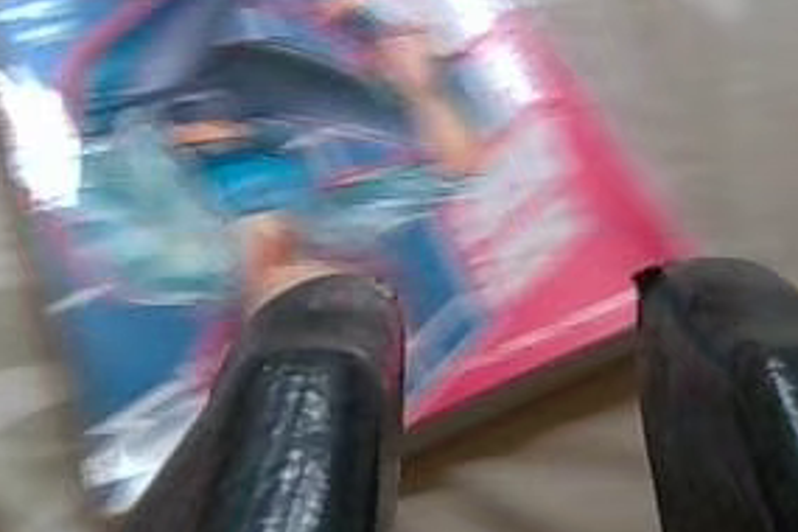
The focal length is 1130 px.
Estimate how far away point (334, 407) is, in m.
0.07
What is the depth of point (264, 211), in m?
0.29
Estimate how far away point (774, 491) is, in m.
0.07
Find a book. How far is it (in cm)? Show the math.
Pixel: (270, 82)
Edges: (29, 226), (590, 102)
Span in pixels = sqrt((590 - 29)**2 + (226 - 102)**2) = 575 px
True span ~ 15.0 cm
Depth = focal length * true span / span in pixels = 1130 * 15.0 / 575 = 29.5 cm
